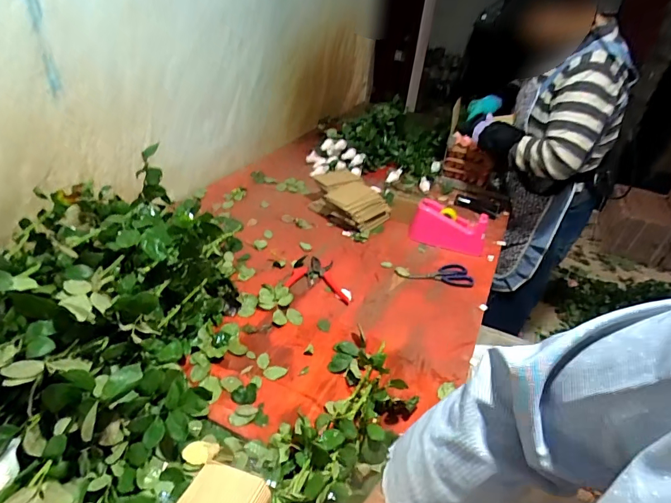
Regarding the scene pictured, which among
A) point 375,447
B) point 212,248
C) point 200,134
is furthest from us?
point 200,134

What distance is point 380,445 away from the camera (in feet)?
1.913

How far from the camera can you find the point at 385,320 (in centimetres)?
88.9

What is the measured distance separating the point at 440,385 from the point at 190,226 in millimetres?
528

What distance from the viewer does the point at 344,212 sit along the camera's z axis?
1165mm

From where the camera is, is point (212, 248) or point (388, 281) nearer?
point (212, 248)

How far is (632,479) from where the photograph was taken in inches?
8.71

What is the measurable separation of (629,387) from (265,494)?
342mm

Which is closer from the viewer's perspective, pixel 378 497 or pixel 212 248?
pixel 378 497

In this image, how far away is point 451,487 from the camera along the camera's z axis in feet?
1.075

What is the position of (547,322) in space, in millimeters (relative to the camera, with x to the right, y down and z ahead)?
(1175, 392, 2258)

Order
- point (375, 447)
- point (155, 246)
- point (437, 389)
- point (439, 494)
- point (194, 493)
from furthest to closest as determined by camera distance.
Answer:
point (437, 389)
point (155, 246)
point (375, 447)
point (194, 493)
point (439, 494)

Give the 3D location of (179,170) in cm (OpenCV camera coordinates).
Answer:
(-49.8, -25.9, 129.8)

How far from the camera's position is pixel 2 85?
0.743 metres

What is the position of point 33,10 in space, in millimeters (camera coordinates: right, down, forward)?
(-552, -441, 743)

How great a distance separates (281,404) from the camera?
0.687 metres

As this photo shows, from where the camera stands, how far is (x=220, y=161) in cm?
134.5

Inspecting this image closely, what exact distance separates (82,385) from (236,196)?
844 mm

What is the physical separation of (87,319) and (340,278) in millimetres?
541

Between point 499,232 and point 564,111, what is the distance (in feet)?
1.336

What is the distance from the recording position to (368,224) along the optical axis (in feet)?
3.910

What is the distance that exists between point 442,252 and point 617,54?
698 mm

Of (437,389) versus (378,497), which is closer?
(378,497)
